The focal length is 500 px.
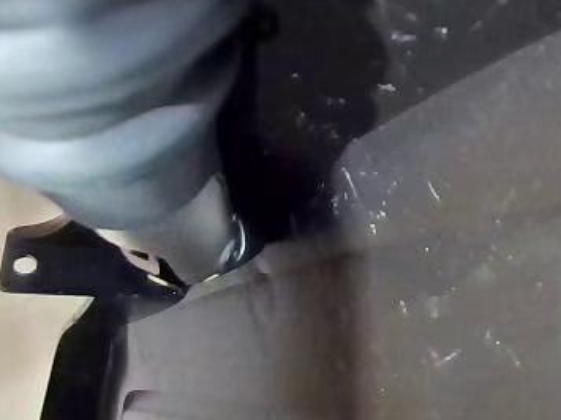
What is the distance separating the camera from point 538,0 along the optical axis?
84mm

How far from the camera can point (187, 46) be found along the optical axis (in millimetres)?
75

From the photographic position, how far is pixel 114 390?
22.6 centimetres

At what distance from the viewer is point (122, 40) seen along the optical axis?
7.0cm

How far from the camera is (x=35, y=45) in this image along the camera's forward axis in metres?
0.067

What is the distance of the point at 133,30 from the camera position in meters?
0.071

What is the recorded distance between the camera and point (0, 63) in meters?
0.067

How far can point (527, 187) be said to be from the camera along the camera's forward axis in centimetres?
9.3

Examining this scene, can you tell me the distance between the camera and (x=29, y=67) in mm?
68
